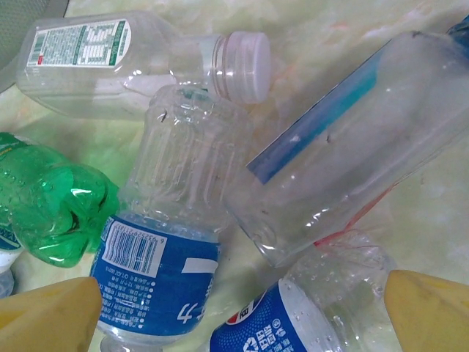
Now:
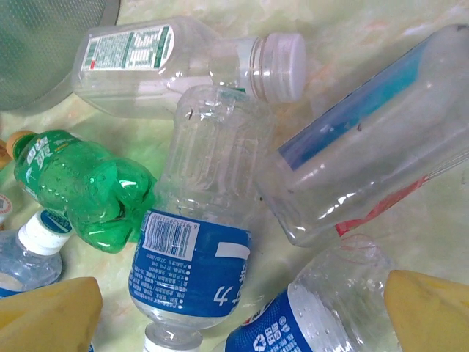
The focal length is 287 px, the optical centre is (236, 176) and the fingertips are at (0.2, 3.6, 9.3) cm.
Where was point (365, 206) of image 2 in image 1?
[342, 220]
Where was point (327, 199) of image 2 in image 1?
[302, 215]
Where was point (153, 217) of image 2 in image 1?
[116, 226]
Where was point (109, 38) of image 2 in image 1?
[59, 31]
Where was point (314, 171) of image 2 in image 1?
[286, 188]
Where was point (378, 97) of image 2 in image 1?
[342, 105]
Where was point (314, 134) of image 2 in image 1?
[285, 147]
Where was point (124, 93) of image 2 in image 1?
[78, 92]
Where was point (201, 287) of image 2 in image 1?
[165, 305]
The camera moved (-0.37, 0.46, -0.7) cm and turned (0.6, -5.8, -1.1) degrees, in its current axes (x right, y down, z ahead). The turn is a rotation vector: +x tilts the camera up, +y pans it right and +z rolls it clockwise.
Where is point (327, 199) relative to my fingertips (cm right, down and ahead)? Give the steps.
Same point in image 1: (302, 215)
Lens distortion: too large to triangulate
Depth ~ 12.7 cm
Right of the camera = (x - centre x) * depth / focal length = (327 - 236) * 12.7 / 287 = 4.0 cm
Down from the camera = (y - centre y) * depth / focal length = (199 - 176) * 12.7 / 287 = 1.0 cm
Offset = (right, down, depth) - fingertips = (4.0, 1.0, 12.7) - (0.2, 3.6, 9.3) = (3.8, -2.6, 3.4) cm
Is that point where the fingertips would close? no
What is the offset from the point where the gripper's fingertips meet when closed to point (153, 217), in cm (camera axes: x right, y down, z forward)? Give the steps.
Same point in image 1: (116, 226)
Lens distortion: small
Corrected for the turn = (116, 226) rotated by (-0.6, 5.8, 1.1) degrees = (148, 225)
Shift in y = 225 - 217 = 8 px, too small to triangulate
Depth ~ 14.8 cm
Right of the camera = (x - centre x) * depth / focal length = (153 - 236) * 14.8 / 287 = -4.3 cm
Down from the camera = (y - centre y) * depth / focal length = (217 - 176) * 14.8 / 287 = 2.1 cm
Offset = (right, down, depth) - fingertips = (-4.3, 2.1, 14.8) - (0.2, 3.6, 9.3) = (-4.5, -1.5, 5.5) cm
Is that point where the fingertips would close? no
